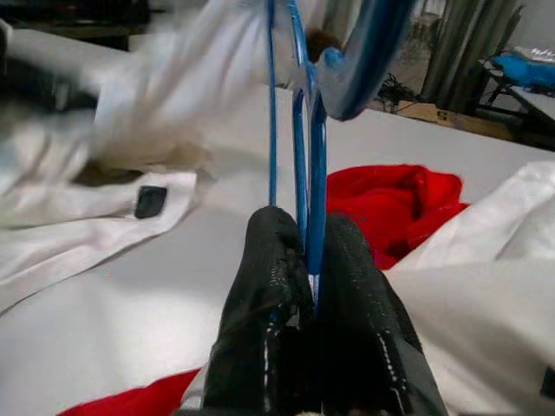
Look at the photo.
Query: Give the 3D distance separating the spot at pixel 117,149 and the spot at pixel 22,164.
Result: 67 mm
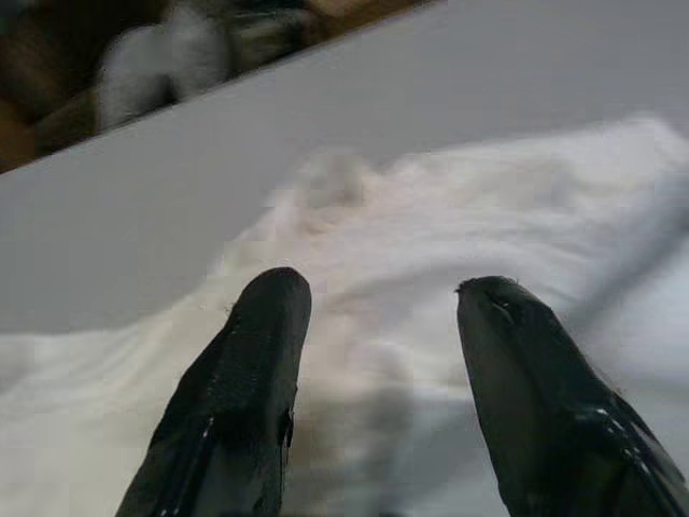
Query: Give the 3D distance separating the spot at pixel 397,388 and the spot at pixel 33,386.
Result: 252 mm
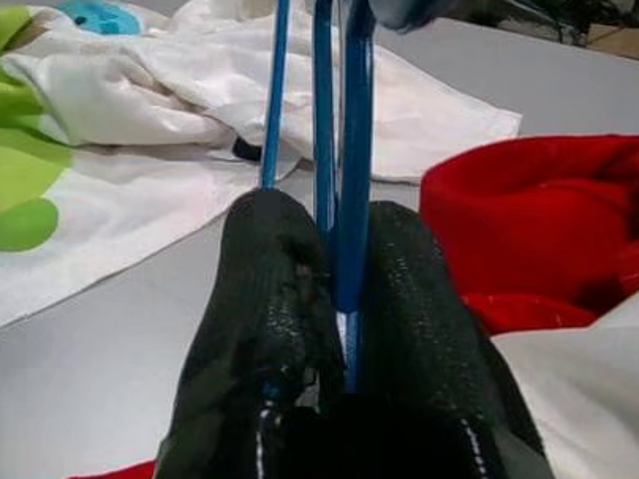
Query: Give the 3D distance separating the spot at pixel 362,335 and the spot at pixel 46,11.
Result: 341 mm
